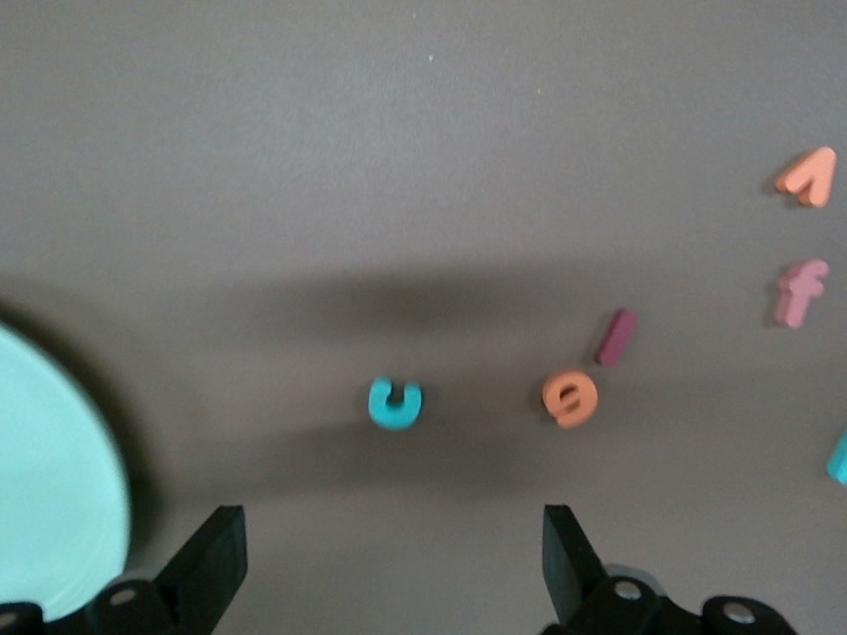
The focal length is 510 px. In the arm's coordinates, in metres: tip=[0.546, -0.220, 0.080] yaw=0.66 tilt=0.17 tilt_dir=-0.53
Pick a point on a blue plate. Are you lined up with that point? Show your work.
Blue plate: pixel (62, 479)
Going straight down, the gripper lands at: (394, 416)
Error right in the image ≈ -0.153 m
Error up in the image ≈ -0.023 m
Image right, in the arm's axes = (cos(yaw), sin(yaw)) = (cos(0.66), sin(0.66)) = (0.790, 0.613)
Image up, in the arm's axes = (-sin(yaw), cos(yaw)) = (-0.613, 0.790)
Move = error right × image right + error up × image up = -0.153 × (0.790, 0.613) + (-0.023) × (-0.613, 0.790) = (-0.107, -0.112) m
Goal = tip + move = (0.546, -0.220) + (-0.107, -0.112) = (0.439, -0.332) m
Length of the move = √((-0.107)² + (-0.112)²) = 0.155 m
Lined up (within 0.02 m)? 0.155 ≥ 0.02, so no
